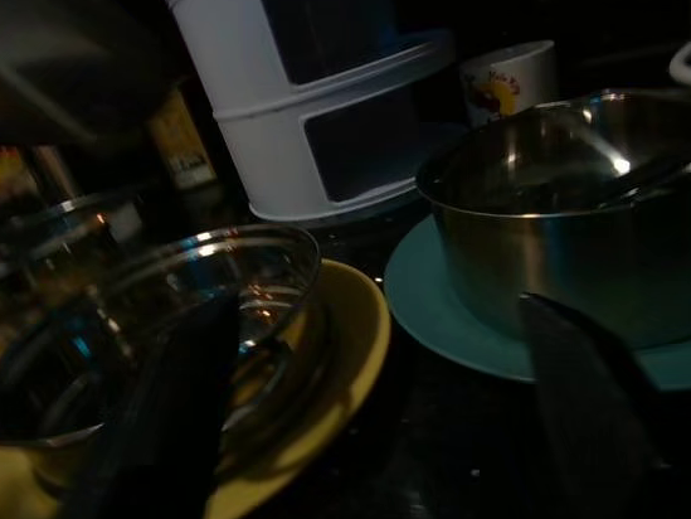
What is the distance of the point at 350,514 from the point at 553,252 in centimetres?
12.2

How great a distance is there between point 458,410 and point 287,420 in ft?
0.236

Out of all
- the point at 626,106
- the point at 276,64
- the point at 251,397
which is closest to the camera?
the point at 251,397

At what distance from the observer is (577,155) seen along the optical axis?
28.5cm

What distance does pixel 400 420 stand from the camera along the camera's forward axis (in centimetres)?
22.0

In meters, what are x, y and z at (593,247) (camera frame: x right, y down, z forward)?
(0.090, -0.005, 0.186)

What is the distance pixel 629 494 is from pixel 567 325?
2.8cm

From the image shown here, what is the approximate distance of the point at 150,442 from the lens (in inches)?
2.60

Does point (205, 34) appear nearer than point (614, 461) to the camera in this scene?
No

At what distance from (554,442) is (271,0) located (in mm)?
368

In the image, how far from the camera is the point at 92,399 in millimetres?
273

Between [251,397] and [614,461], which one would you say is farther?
[251,397]

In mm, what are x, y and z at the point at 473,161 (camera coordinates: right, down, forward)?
(73, -56, 286)

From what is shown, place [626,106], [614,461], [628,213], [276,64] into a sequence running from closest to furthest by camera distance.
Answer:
1. [614,461]
2. [628,213]
3. [626,106]
4. [276,64]

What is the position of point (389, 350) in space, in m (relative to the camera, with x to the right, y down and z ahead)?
(0.022, 0.046, 0.261)

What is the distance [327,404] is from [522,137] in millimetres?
186

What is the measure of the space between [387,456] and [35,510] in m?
0.149

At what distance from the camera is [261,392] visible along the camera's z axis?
208 millimetres

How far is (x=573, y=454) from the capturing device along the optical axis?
0.080 metres

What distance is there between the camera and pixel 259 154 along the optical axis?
16.98 inches

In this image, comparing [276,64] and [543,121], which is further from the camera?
[276,64]

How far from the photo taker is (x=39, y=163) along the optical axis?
0.636 metres

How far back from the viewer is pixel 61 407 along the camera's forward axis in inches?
10.43
